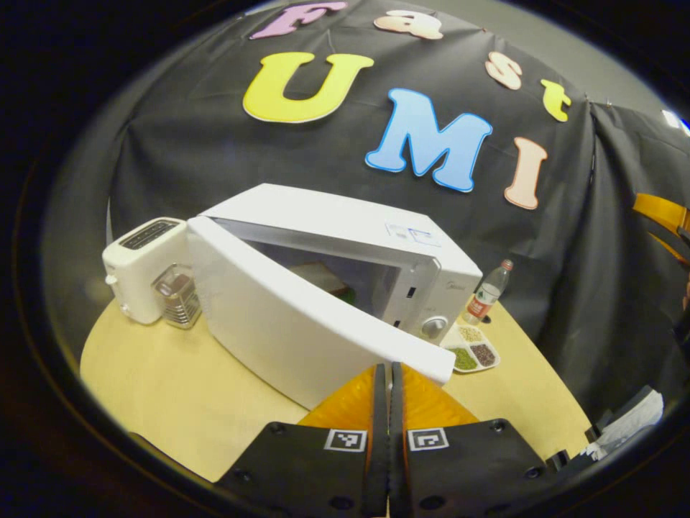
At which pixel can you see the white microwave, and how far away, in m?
(363,237), 0.321 m

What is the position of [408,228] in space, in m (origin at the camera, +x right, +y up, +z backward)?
(0.116, 0.065, -0.408)

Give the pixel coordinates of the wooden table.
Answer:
[162, 381]

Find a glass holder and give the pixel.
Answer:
(177, 306)

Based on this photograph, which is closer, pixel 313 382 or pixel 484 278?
pixel 313 382

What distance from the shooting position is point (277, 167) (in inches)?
22.32

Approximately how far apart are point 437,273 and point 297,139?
1.739 ft

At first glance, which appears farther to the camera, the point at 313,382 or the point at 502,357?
the point at 502,357

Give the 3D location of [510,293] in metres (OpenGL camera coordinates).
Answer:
(0.682, -0.162, -0.767)

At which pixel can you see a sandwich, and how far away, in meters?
[322, 276], 0.533 meters

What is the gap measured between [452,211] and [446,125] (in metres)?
0.322

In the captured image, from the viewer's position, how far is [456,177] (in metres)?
0.616

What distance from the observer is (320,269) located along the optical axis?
54.9 centimetres

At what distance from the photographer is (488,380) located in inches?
14.73

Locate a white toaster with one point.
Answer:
[140,262]

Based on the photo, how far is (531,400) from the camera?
303 millimetres

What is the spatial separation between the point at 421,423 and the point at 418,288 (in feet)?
0.947

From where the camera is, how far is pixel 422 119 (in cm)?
53.8

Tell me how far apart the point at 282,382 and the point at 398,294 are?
0.789 ft

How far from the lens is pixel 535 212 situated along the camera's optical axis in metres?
0.639

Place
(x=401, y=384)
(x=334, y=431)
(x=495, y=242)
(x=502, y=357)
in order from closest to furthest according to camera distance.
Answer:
1. (x=334, y=431)
2. (x=401, y=384)
3. (x=502, y=357)
4. (x=495, y=242)

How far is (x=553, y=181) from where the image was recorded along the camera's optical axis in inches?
22.96
